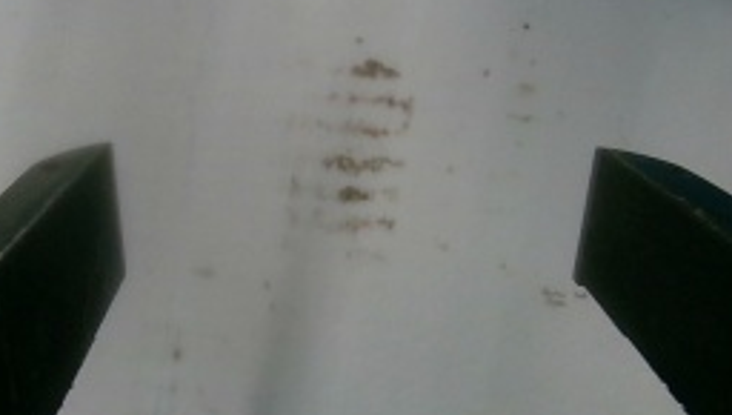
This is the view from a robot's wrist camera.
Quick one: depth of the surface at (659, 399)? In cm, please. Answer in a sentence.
The surface at (659, 399) appears at a camera distance of 23.9 centimeters.
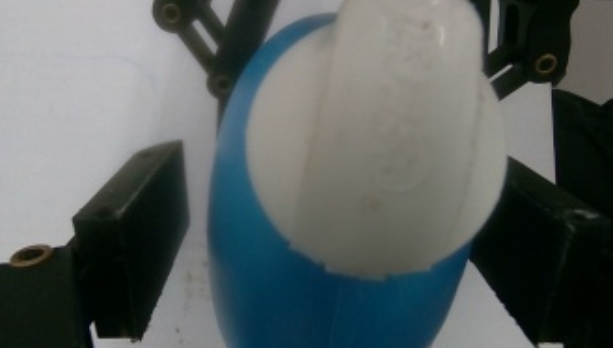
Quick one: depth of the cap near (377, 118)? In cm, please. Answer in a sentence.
The cap near (377, 118) appears at a camera distance of 5.5 centimeters.
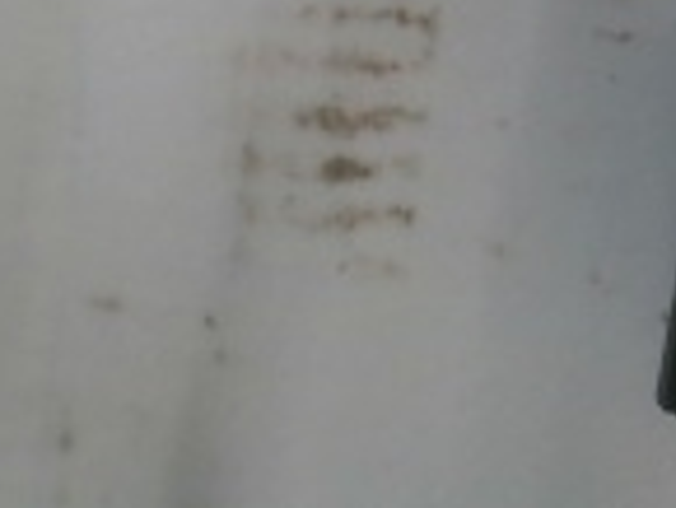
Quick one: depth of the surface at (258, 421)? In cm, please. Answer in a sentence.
The surface at (258, 421) appears at a camera distance of 22.5 centimeters.
